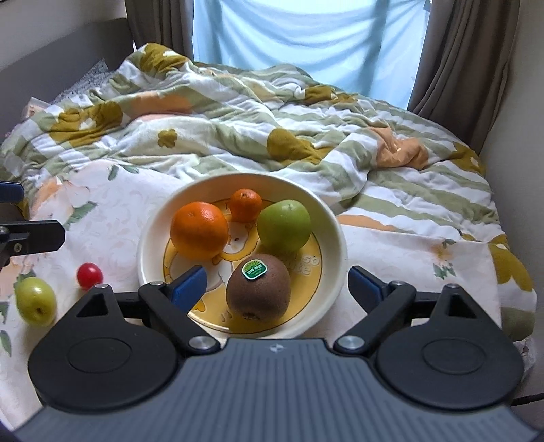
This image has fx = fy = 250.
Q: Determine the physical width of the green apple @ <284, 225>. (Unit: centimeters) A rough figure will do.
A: The green apple @ <284, 225>: about 5 centimeters.
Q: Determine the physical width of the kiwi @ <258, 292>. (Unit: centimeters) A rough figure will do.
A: The kiwi @ <258, 292>: about 5 centimeters.
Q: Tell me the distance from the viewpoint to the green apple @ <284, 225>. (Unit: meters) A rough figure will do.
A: The camera is 0.22 meters from the green apple @ <284, 225>.
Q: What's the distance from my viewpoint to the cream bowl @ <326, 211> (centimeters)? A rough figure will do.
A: Maybe 25 centimeters.
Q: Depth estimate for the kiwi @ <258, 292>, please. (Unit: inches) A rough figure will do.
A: Approximately 7 inches.
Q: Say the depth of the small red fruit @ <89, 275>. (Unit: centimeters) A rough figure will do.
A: About 19 centimeters.
